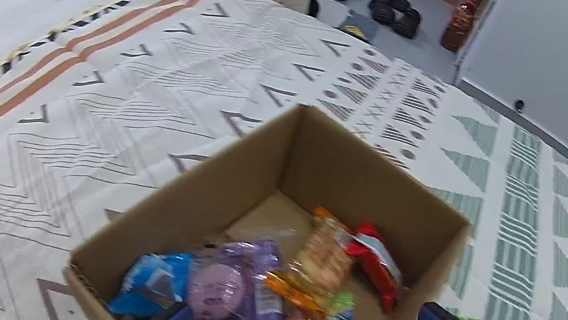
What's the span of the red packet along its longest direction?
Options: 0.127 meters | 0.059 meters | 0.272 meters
0.059 meters
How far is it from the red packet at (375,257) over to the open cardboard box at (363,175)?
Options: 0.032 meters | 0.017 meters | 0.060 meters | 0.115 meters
0.060 meters
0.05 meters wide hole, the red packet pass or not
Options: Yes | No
Yes
